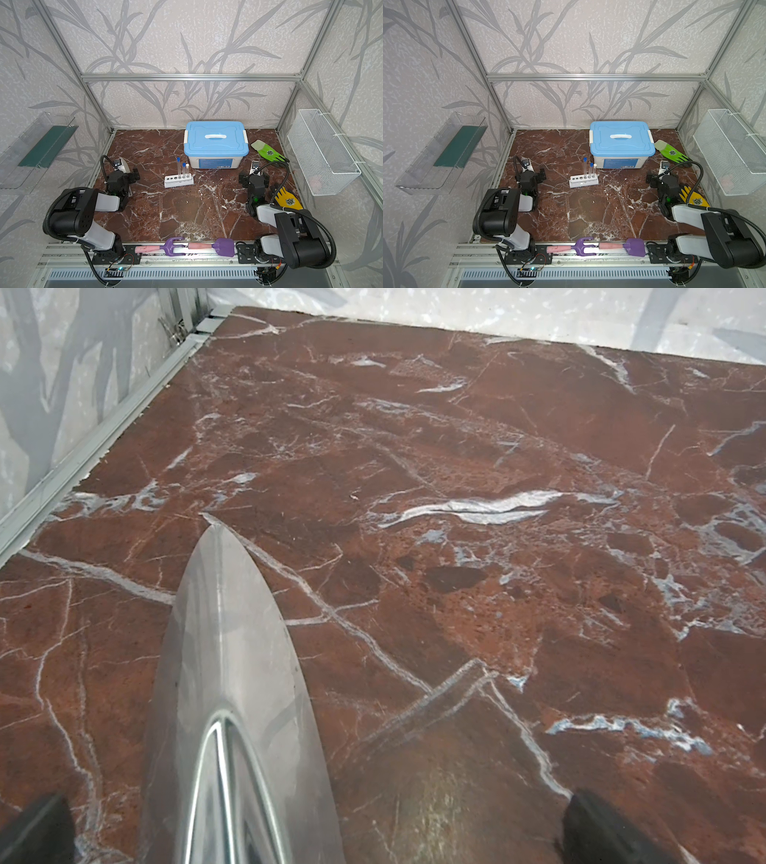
Query: How far away does pixel (621,606) sit from the point where this was shot in millimeters?
Result: The depth is 232 mm.
Query: Along the viewing direction, how far away is the silver trowel blade at (236,711) in millimeters?
Result: Close to 162 mm.
Query: Looking at this photo, what's the depth of pixel (78,819) in millimeters?
Result: Pixel (78,819) sits about 158 mm away.
Query: Can you tell if pixel (640,757) is more than 150 mm away from the camera? Answer yes or no.
Result: Yes.
